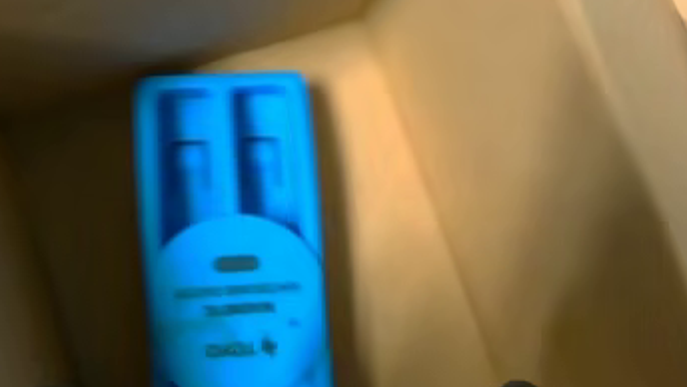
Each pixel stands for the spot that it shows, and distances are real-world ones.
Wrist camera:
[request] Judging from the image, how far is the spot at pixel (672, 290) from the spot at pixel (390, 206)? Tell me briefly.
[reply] The distance is about 10.2 centimetres.
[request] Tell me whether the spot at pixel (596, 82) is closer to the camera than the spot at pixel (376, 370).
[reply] Yes.
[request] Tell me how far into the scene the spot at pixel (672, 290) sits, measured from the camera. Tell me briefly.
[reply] About 14.1 centimetres.
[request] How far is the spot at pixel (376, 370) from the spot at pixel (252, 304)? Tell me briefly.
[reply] About 5.6 centimetres apart.
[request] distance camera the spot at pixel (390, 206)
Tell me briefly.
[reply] 22.7 centimetres.
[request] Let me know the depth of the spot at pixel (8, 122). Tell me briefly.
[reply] The camera is 19.9 centimetres from the spot at pixel (8, 122).
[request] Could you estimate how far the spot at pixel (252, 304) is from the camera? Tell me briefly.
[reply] Approximately 18.6 centimetres.
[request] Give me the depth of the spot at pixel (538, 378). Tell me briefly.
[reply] 20.4 centimetres.
